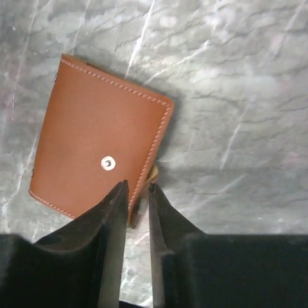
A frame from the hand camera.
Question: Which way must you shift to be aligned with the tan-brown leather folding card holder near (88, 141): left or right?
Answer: That's left.

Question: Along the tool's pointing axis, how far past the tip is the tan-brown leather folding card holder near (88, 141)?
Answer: Around 39 mm to go.

